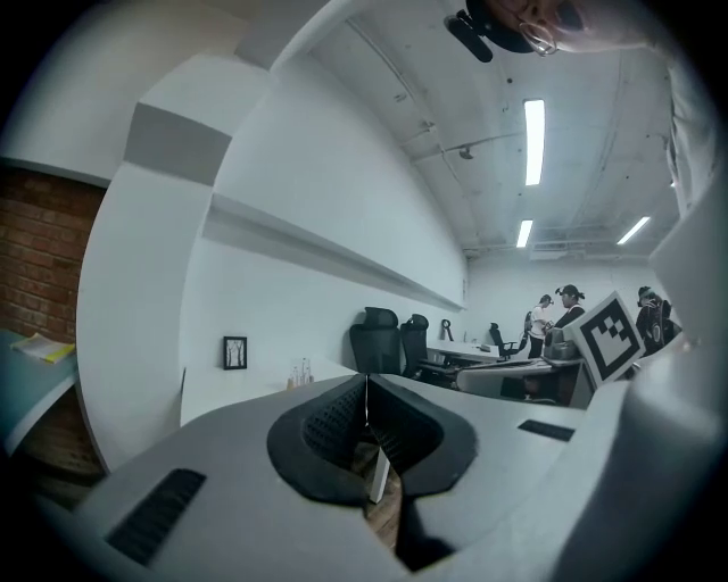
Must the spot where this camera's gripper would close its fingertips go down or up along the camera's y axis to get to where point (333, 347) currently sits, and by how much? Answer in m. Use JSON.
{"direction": "down", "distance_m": 0.340}

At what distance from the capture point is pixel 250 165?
599mm

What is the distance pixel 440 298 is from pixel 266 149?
2.727m

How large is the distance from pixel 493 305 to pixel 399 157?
3923 millimetres

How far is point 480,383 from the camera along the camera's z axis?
150 millimetres

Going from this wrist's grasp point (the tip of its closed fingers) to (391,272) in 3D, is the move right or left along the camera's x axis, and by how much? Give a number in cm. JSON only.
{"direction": "right", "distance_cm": 22.0}

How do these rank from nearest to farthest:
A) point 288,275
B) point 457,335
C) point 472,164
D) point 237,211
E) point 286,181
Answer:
1. point 237,211
2. point 286,181
3. point 288,275
4. point 472,164
5. point 457,335

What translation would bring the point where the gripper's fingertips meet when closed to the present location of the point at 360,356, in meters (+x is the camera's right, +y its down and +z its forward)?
(-0.051, 0.418, 1.064)

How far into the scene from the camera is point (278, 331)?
0.859 m

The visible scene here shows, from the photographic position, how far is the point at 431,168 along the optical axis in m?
2.021

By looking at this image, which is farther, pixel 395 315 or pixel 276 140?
pixel 395 315

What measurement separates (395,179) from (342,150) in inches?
29.14

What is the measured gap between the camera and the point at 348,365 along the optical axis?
48.09 inches

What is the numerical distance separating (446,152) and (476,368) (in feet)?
8.148

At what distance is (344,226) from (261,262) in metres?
0.533

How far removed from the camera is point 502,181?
1898 millimetres

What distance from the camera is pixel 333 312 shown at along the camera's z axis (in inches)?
45.73

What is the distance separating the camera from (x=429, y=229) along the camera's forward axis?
87.59 inches

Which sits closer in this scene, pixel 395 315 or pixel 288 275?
pixel 288 275

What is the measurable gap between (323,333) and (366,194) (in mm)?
1071

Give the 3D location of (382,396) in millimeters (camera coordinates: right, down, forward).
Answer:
(9, 60, 88)

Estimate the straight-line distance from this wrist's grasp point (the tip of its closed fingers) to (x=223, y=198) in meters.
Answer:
0.857

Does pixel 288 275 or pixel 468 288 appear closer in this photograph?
pixel 288 275

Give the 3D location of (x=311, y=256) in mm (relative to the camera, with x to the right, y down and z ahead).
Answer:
(-347, -215, 1043)

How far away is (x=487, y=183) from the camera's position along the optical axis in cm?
202.6

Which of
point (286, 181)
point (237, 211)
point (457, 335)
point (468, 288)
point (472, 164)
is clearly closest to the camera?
point (237, 211)

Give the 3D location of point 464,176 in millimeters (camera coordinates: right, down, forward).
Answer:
(1432, -1657, 2028)
